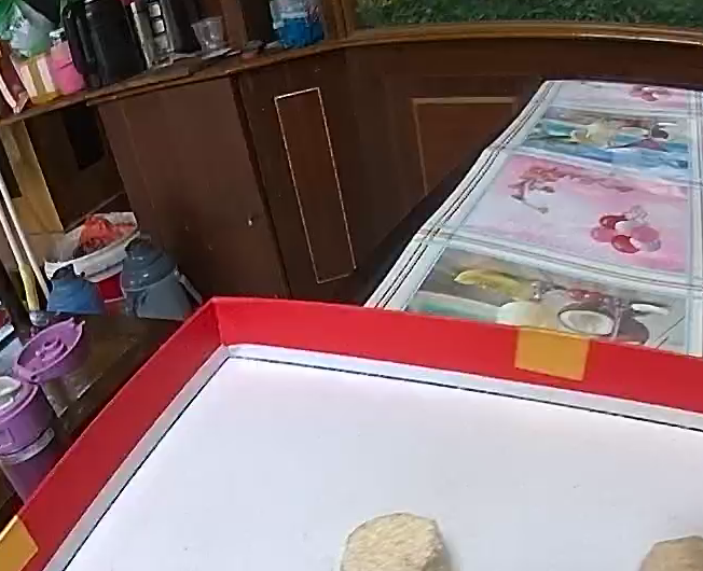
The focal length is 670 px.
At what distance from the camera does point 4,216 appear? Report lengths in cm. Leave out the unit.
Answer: 178.9
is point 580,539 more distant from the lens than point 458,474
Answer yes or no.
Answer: No.
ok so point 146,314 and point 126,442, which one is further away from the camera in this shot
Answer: point 146,314
